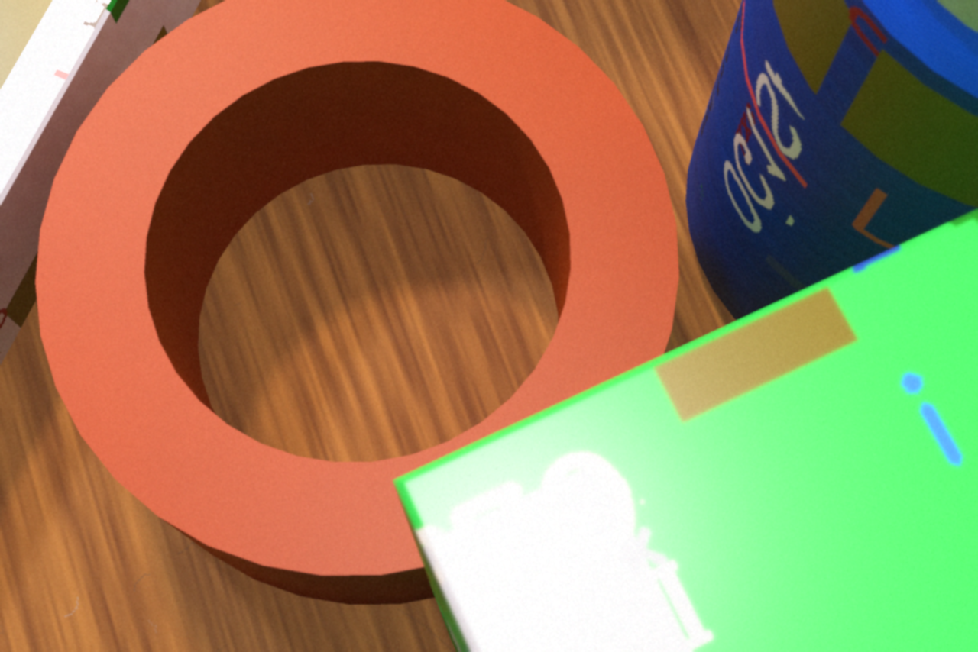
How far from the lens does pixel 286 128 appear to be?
0.281m

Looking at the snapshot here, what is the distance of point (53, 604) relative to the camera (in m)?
0.281

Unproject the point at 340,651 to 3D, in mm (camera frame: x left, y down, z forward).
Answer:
(29, 64, 278)

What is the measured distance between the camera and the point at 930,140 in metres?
0.188

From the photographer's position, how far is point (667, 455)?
0.392 ft

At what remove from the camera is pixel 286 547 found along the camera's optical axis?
236 mm

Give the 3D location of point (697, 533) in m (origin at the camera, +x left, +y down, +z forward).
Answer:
(-0.017, 0.017, 0.118)

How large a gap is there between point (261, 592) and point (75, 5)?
122 mm

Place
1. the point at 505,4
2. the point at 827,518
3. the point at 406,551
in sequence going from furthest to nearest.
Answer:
the point at 505,4, the point at 406,551, the point at 827,518

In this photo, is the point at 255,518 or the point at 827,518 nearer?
the point at 827,518

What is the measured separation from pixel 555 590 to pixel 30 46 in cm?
20.1

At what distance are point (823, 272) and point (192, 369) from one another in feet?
0.407

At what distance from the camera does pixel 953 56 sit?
0.174 m

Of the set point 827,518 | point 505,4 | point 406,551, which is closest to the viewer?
point 827,518

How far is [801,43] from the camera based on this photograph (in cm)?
20.1

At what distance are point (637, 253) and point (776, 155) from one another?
0.034m

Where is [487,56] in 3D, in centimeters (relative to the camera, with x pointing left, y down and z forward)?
(0.0, -5.0, 26.2)

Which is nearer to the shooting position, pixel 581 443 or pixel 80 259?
pixel 581 443

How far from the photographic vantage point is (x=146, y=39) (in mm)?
300

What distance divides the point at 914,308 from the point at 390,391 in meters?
0.180

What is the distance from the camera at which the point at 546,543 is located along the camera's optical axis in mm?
117

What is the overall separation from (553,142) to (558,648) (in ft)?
0.507

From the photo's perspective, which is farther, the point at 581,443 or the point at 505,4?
the point at 505,4
